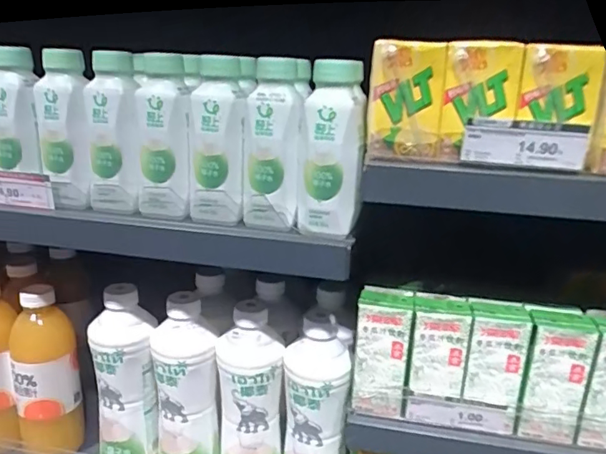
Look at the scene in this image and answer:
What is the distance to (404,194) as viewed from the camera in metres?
0.48

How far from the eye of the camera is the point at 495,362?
51.5 centimetres

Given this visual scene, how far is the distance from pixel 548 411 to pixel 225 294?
0.41 m

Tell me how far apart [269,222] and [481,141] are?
216mm

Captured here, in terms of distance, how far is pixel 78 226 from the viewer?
1.725 ft

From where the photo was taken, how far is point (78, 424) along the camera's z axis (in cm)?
69.2

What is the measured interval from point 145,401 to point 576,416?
0.50 meters

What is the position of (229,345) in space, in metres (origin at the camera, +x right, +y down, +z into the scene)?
(-0.087, 0.139, 0.591)

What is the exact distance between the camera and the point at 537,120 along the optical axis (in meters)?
0.46

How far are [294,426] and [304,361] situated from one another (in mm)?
81

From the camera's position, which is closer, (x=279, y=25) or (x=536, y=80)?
(x=536, y=80)

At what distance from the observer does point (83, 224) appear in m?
0.53

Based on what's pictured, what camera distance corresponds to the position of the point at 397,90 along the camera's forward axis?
478 millimetres

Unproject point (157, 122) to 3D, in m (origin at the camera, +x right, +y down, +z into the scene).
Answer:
(-0.148, -0.106, 0.511)

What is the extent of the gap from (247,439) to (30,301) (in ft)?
1.06

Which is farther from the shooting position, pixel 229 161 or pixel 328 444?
pixel 328 444

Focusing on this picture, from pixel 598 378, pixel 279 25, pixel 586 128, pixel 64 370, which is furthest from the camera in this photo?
pixel 64 370

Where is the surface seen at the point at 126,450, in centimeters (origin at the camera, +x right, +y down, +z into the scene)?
(-22.7, 28.8, 64.7)

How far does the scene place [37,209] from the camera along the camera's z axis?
0.55 meters

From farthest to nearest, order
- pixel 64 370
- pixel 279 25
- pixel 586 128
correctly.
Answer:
1. pixel 64 370
2. pixel 279 25
3. pixel 586 128

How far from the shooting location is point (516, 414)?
52.4 cm

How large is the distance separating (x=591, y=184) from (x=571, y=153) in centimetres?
3.5

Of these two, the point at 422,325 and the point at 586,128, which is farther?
the point at 422,325
